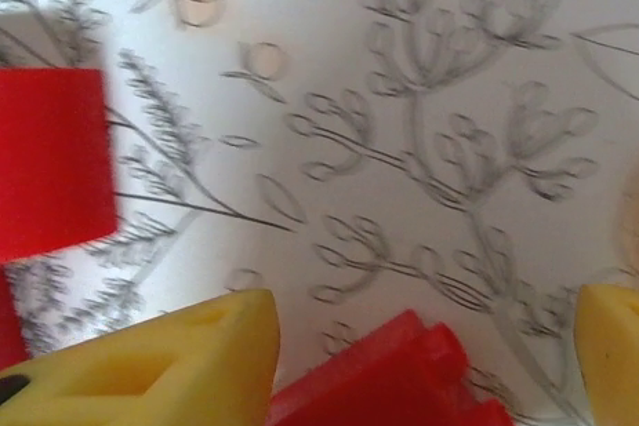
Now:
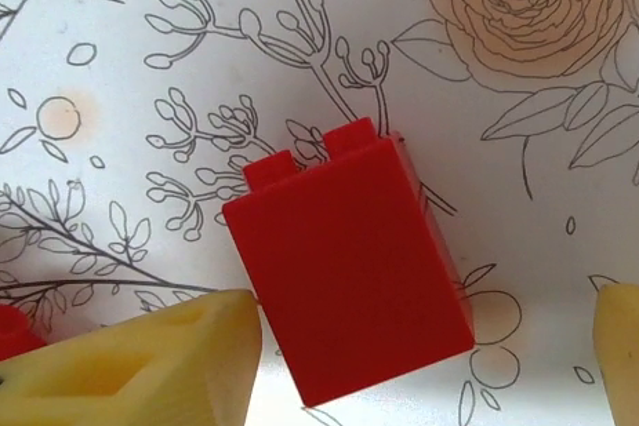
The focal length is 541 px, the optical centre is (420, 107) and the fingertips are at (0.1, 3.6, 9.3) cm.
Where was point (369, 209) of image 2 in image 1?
out of view
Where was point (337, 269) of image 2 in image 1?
out of view
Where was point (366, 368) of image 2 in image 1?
out of view
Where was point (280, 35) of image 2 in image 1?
[459, 276]
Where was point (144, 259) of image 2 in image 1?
out of view
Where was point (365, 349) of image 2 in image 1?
out of view
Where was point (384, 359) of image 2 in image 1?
out of view
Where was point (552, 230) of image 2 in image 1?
out of view
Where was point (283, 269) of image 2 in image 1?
out of view
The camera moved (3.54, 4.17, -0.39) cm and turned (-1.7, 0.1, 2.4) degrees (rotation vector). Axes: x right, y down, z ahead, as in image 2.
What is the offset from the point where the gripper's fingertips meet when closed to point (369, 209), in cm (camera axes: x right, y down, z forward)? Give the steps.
Same point in image 1: out of view, so can't triangulate
Estimated depth ≈ 8.7 cm
Right of the camera = (x − centre x) × depth / focal length = (369 − 420) × 8.7 / 541 = -0.8 cm
Down from the camera = (y − centre y) × depth / focal length = (209 − 107) × 8.7 / 541 = 1.6 cm
From the fingertips = (right, down, depth) − fingertips = (-0.8, 1.6, 8.7) − (0.1, 3.6, 9.3) = (-0.9, -2.0, -0.6) cm
Is that point where the fingertips would close? no
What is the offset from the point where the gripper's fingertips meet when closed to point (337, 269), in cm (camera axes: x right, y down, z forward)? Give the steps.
Same point in image 1: out of view, so can't triangulate
Estimated depth ≈ 8.7 cm
Right of the camera = (x − centre x) × depth / focal length = (337 − 420) × 8.7 / 541 = -1.3 cm
Down from the camera = (y − centre y) × depth / focal length = (269 − 107) × 8.7 / 541 = 2.6 cm
From the fingertips = (right, down, depth) − fingertips = (-1.3, 2.6, 8.7) − (0.1, 3.6, 9.3) = (-1.4, -1.0, -0.6) cm
Is that point where the fingertips would close? maybe
